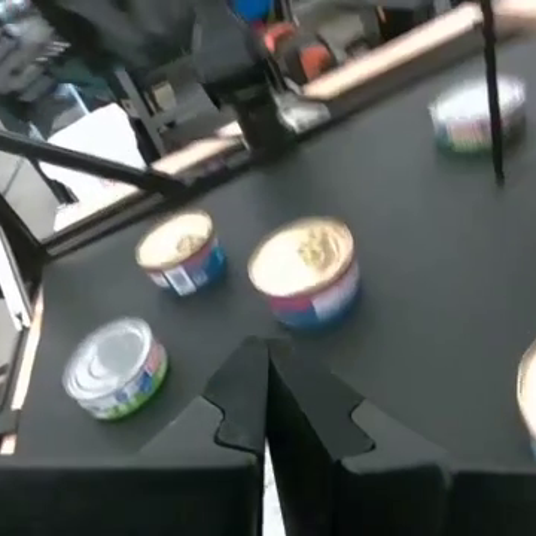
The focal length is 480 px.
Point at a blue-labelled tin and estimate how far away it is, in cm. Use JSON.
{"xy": [182, 259], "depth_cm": 46.0}
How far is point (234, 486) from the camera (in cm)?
3.4
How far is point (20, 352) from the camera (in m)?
0.536
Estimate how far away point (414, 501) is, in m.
0.041
